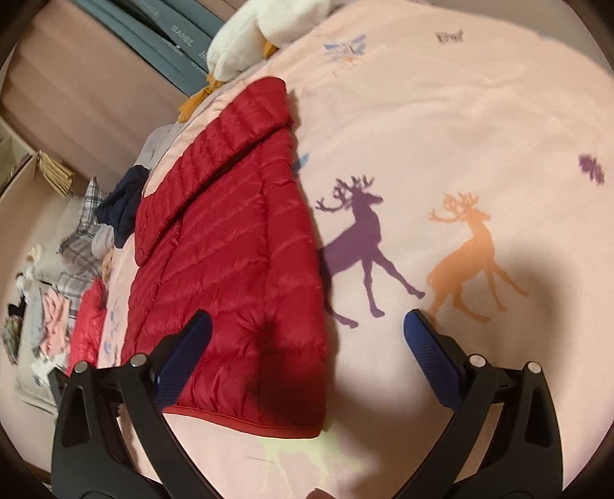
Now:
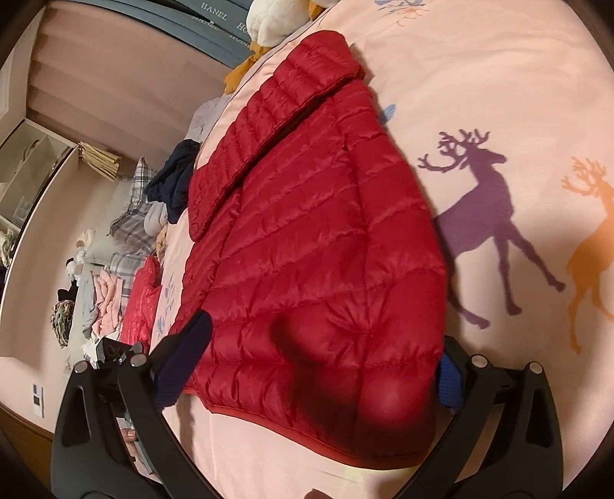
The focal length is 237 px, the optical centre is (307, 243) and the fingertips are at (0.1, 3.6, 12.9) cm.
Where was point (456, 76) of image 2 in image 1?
[364, 127]
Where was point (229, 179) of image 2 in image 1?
[171, 211]
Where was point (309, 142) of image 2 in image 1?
[237, 185]
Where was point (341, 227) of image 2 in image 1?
[251, 256]
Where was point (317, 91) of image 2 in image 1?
[250, 139]
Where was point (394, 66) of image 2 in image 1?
[319, 116]
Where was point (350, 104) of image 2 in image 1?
[271, 154]
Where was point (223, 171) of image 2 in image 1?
[168, 202]
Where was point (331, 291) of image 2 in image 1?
[241, 303]
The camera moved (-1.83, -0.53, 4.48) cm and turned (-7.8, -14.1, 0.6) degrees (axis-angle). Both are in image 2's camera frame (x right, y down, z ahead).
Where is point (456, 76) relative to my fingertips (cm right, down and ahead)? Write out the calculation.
Match in image 1: (364, 127)
Lens distortion: too large to triangulate
Depth by eye ~ 11.9 cm
Right of the camera ~ 11.4 cm
Down from the camera ~ -12.8 cm
Offset = (right, down, depth) - fingertips = (11.4, -12.8, 11.9) - (0.1, 3.6, 12.9) = (11.3, -16.4, -1.0) cm
Is that point where the fingertips would close? no
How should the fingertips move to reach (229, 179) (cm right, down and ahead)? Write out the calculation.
Match in image 1: (171, 211)
Lens distortion: too large to triangulate
Depth by eye ~ 29.9 cm
Right of the camera ~ -10.6 cm
Down from the camera ~ -8.6 cm
Offset = (right, down, depth) - fingertips = (-10.6, -8.6, 29.9) - (0.1, 3.6, 12.9) = (-10.7, -12.2, 17.0) cm
Is that point where the fingertips would close? no
